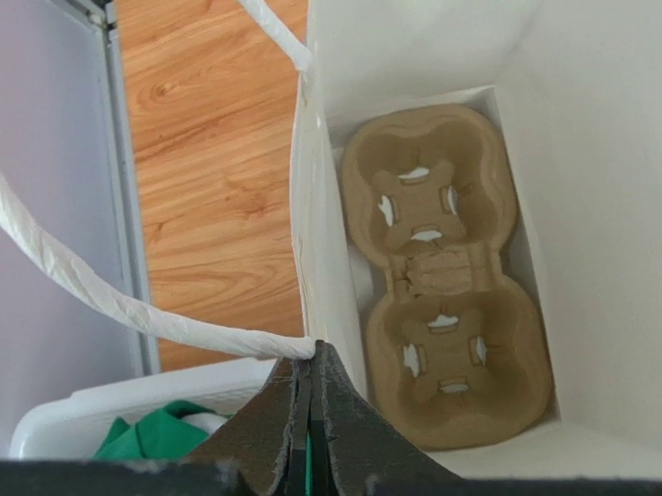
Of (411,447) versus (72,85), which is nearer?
(411,447)

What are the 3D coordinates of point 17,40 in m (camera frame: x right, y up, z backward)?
(-0.272, 0.179, -0.503)

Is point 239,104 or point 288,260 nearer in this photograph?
point 288,260

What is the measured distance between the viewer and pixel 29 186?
18.68 inches

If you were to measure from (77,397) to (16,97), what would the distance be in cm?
26.6

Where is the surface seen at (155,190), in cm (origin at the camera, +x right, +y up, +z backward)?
(-15.6, 5.0, -51.3)

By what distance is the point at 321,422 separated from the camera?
8.9 cm

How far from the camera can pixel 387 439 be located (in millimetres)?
83

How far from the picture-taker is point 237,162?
492 millimetres

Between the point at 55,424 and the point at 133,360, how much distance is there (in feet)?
0.432

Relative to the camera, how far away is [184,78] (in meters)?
0.521

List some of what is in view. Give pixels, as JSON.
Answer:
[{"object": "brown two-cup cardboard carrier", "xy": [446, 278]}, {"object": "white handle", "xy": [1, 198]}]

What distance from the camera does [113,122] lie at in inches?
22.02

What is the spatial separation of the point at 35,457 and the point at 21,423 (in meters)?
0.026

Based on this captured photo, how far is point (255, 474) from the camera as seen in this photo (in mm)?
66

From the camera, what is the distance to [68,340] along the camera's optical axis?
47.4 cm

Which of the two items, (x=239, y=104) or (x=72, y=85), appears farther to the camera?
(x=72, y=85)

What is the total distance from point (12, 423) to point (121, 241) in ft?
0.626
